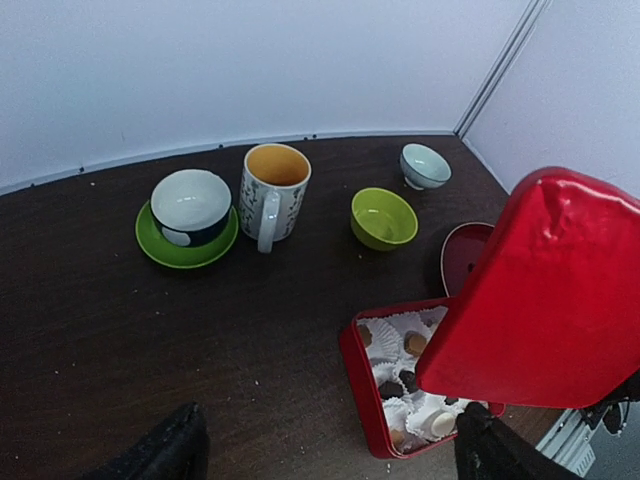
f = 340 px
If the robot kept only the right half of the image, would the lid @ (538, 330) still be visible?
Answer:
yes
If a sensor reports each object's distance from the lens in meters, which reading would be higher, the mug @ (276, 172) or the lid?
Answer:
the mug
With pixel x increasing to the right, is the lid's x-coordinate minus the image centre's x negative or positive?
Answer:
positive
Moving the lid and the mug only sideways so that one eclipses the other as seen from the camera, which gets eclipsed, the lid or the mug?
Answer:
the mug
